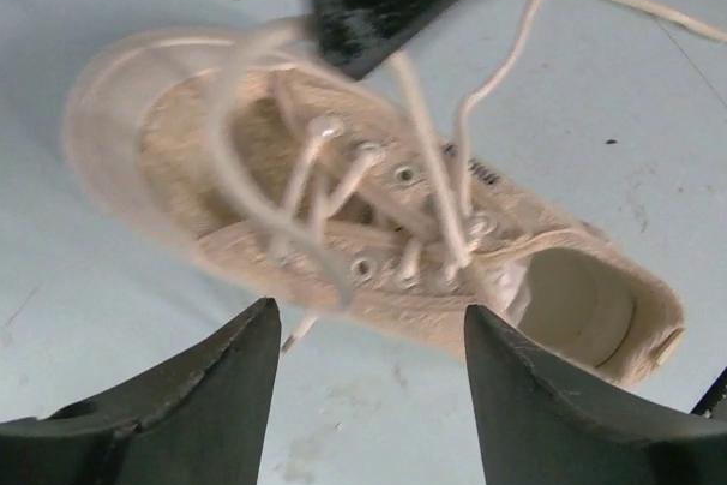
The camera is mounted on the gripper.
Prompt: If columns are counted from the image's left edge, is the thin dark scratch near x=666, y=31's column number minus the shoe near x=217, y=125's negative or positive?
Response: positive

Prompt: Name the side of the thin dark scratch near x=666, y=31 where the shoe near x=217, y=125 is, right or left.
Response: left

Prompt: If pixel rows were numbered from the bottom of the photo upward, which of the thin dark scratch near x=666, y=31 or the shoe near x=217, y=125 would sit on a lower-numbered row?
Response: the shoe

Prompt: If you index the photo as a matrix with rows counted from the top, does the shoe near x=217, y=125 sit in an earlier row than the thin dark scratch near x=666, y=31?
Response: no

